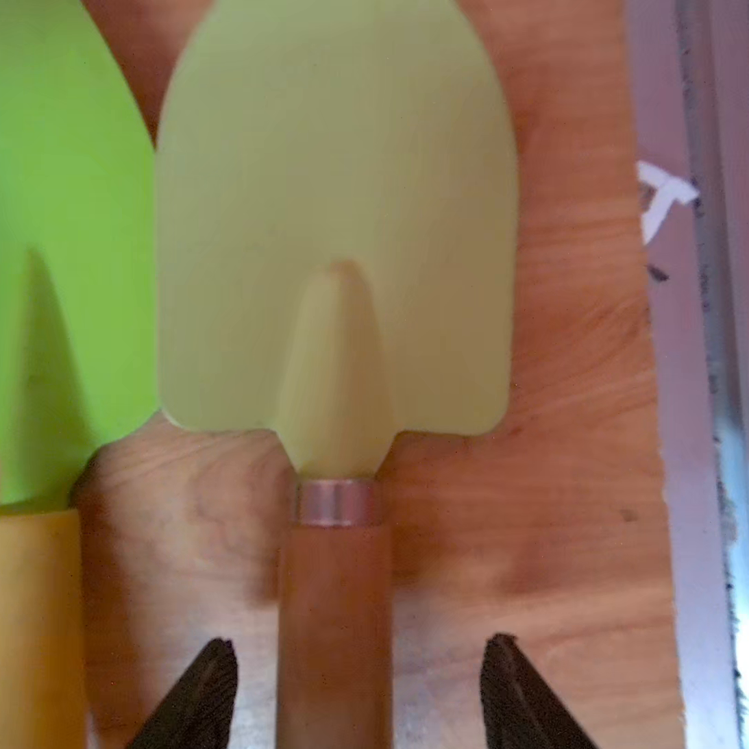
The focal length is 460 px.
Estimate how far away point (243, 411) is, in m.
0.096
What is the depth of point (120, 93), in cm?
8.9
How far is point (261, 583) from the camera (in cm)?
10.5
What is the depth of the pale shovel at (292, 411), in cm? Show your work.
True size ≈ 7.2 cm
Opposite edges: (166, 411), (504, 411)
Size in the image = 504 - 166 = 338 px
Distance from the camera = focal length * true size / size in the image = 460 * 7.2 / 338 = 9.8 cm
